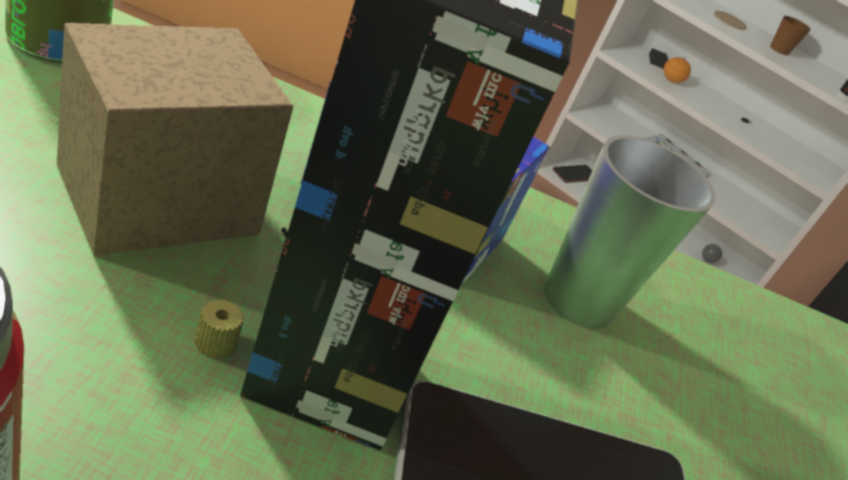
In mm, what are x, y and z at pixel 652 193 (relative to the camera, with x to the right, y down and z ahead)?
(143, -29, 507)

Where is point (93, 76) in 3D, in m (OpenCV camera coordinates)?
(-0.157, -0.078, 0.386)

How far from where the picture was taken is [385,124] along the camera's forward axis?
0.29 meters

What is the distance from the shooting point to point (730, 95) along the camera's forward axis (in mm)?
2267

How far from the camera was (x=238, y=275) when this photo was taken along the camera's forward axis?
0.45 metres

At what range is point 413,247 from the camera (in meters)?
0.32

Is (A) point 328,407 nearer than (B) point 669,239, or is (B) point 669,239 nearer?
(A) point 328,407

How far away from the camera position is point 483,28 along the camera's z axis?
0.856ft

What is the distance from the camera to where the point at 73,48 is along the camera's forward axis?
40.6 centimetres

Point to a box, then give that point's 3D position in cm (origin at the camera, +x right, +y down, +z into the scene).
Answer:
(167, 134), at (-12.5, -5.1, 39.6)

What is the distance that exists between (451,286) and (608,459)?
162 mm

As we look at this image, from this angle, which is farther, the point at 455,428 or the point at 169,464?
the point at 455,428

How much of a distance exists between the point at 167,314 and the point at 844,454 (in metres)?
0.41

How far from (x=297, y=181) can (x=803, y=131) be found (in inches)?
78.82

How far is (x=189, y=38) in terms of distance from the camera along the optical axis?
1.448 feet

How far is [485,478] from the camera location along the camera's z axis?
38.8cm

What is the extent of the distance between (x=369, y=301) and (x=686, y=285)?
1.081ft

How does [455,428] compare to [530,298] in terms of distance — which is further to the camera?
[530,298]

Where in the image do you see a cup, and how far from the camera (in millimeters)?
[624,228], 458 millimeters
